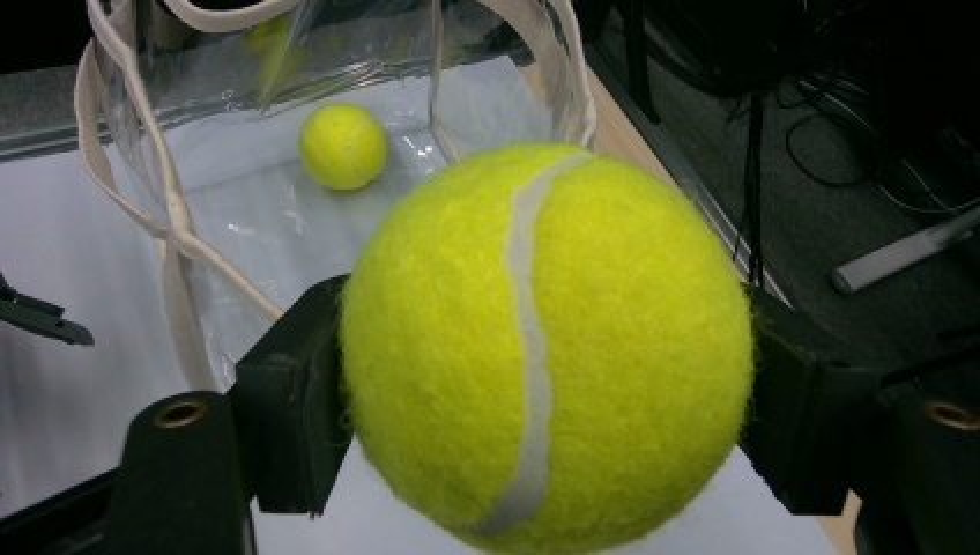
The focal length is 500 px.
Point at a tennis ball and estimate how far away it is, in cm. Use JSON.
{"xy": [340, 132], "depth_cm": 36.9}
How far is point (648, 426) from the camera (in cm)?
6.0
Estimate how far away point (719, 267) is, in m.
0.070
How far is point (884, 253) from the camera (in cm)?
132.1
